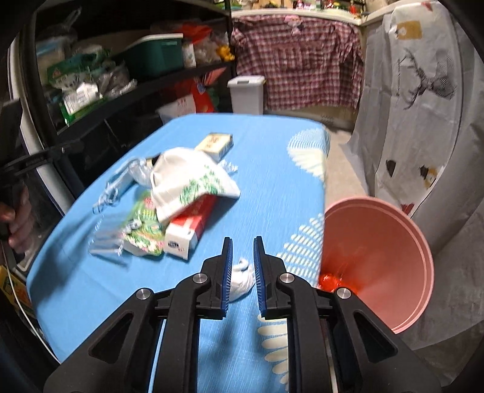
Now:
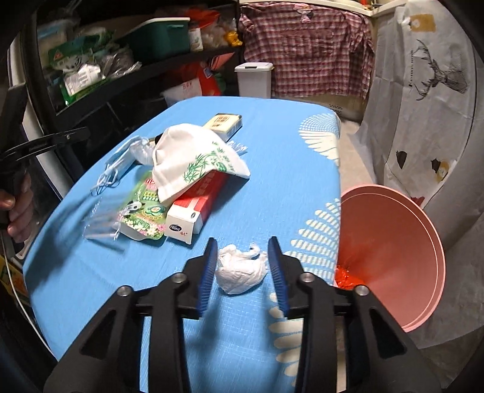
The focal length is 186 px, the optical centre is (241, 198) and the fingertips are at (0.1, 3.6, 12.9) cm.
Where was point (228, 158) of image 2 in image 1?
[219, 180]
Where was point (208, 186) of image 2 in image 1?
[201, 207]
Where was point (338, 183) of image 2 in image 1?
[322, 199]
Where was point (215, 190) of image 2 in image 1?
[208, 210]
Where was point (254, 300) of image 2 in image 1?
[244, 306]
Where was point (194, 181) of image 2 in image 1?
[189, 203]
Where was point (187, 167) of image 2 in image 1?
[182, 189]
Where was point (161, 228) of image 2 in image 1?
[161, 245]
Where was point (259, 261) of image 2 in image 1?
[247, 272]
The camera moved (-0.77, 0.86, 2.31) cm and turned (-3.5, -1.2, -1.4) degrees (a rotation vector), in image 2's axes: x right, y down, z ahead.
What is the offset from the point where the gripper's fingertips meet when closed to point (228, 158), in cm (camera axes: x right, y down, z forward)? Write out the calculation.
Match in image 1: (219, 180)
Lens distortion: small
With the camera's turn undone = (219, 180) rotated by (3.5, 1.2, 1.4) degrees = (223, 168)
Disparity in y = 168 - 158 = 10 px
Pixels from centre = 168 - 198 = -30 px
Depth = (focal length * move down - pixels from centre * move ahead) / disparity = (186 * 0.86 - (-30) * 2.31) / 10 = (159.96 - (-69.3)) / 10 = 229.26 / 10 = 22.9 cm
Right of the camera = (x - centre x) * depth / focal length = (228 - 241) * 22.9 / 186 = -1.6 cm
Down from the camera = (y - centre y) * depth / focal length = (158 - 198) * 22.9 / 186 = -4.9 cm
Offset = (right, down, depth) - fingertips = (-1.6, -4.9, 22.9) - (0.1, 3.6, 12.9) = (-1.7, -8.5, 10.0) cm
Would the fingertips close on that exact spot? no
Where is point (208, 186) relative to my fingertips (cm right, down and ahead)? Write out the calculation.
Match in image 1: (201, 207)
Lens distortion: small
With the camera's turn undone = (201, 207) rotated by (3.5, 1.2, 1.4) degrees = (205, 195)
Disparity in y = 195 - 186 = 9 px, too small to triangulate
Depth by eye ≈ 20.7 cm
Right of the camera = (x - centre x) * depth / focal length = (208 - 241) * 20.7 / 186 = -3.7 cm
Down from the camera = (y - centre y) * depth / focal length = (186 - 198) * 20.7 / 186 = -1.3 cm
Offset = (right, down, depth) - fingertips = (-3.7, -1.3, 20.7) - (0.1, 3.6, 12.9) = (-3.8, -4.9, 7.8) cm
Would the fingertips close on that exact spot? no
